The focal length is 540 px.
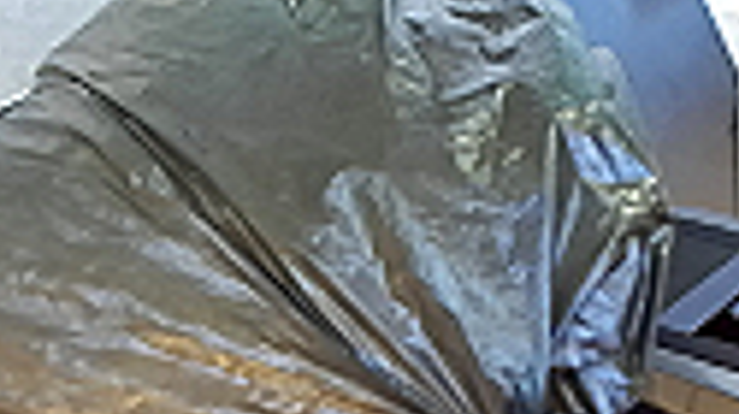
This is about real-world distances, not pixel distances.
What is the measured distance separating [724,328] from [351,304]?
191 mm

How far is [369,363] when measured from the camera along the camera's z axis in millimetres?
124

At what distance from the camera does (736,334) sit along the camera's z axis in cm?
22.4

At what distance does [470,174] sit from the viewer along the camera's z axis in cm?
13.6

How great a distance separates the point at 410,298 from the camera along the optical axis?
0.413 ft

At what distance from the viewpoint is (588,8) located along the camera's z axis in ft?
1.478

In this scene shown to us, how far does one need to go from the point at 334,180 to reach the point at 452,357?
5.4 cm

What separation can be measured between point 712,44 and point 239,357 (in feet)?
1.960

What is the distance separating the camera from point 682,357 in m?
0.195

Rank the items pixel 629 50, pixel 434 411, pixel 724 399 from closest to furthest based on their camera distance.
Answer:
pixel 434 411, pixel 724 399, pixel 629 50

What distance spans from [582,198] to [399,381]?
0.215 ft

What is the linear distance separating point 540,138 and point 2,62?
2.131 ft

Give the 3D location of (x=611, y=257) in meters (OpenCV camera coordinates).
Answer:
(0.062, 0.013, 0.133)

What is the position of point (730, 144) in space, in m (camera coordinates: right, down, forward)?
(0.379, -0.066, 0.537)

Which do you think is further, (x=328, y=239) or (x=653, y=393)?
(x=653, y=393)

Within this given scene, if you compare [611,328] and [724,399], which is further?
[724,399]

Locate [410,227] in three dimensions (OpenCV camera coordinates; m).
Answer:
(0.010, 0.005, 0.132)

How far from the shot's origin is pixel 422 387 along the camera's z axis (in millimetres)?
120

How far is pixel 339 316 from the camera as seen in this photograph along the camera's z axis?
127 mm

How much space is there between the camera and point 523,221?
0.130m

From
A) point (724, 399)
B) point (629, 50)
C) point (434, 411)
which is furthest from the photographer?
point (629, 50)

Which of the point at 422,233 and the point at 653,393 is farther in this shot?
the point at 653,393
